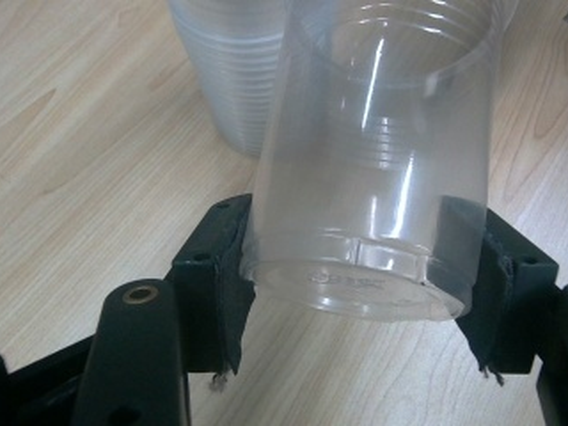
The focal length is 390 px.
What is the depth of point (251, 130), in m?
0.202
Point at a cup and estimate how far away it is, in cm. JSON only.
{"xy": [364, 235], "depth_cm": 7.1}
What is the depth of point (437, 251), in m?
0.074
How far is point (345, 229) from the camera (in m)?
0.072
